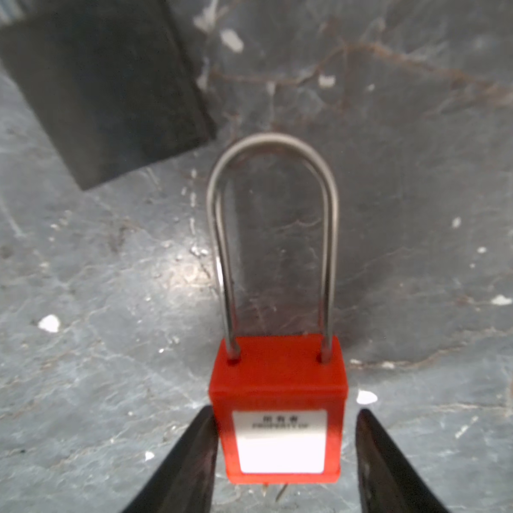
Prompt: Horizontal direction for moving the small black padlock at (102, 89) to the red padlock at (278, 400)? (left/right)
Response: Right

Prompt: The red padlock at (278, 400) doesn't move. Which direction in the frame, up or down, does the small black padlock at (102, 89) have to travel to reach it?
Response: Down

